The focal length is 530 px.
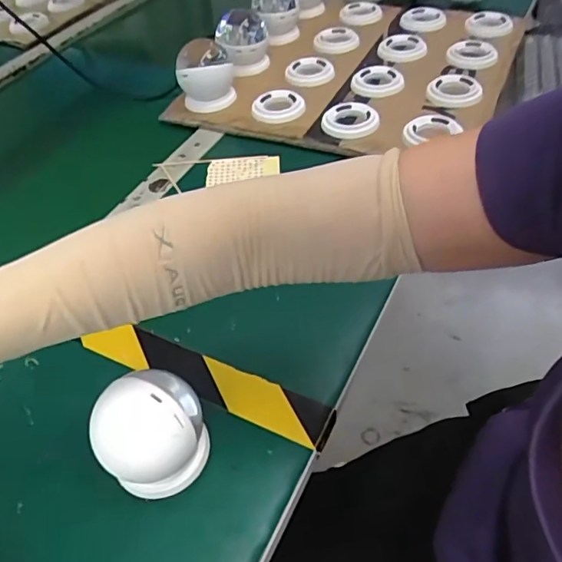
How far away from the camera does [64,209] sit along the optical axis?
3.564 feet

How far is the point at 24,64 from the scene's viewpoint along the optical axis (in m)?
1.01

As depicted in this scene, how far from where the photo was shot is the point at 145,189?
66.3 cm

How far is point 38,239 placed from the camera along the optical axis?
1106 millimetres

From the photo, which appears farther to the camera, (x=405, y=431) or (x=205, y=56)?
(x=405, y=431)

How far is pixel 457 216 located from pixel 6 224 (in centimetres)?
100.4

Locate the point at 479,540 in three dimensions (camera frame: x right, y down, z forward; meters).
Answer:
(0.154, 0.201, 0.411)

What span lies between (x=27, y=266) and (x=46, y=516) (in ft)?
0.69

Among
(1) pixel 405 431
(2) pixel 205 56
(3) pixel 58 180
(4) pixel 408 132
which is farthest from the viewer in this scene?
(1) pixel 405 431

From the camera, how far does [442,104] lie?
0.71 meters

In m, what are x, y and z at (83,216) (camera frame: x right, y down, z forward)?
(-0.414, -0.134, 1.111)

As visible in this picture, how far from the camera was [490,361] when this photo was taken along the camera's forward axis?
133.4 cm

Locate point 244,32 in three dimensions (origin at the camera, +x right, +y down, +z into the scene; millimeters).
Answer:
(-56, -382, 815)

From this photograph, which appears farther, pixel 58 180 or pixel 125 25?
pixel 125 25

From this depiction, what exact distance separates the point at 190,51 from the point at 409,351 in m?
0.92

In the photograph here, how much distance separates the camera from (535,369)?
1.29 meters

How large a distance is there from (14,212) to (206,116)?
506 mm

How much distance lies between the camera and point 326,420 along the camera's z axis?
42.1cm

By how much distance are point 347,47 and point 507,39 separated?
24.8 cm

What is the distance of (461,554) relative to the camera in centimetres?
41.4

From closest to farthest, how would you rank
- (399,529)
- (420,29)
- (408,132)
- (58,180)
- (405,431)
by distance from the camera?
(399,529), (408,132), (420,29), (58,180), (405,431)

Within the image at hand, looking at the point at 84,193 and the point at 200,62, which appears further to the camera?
the point at 84,193

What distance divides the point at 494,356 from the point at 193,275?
3.903 feet
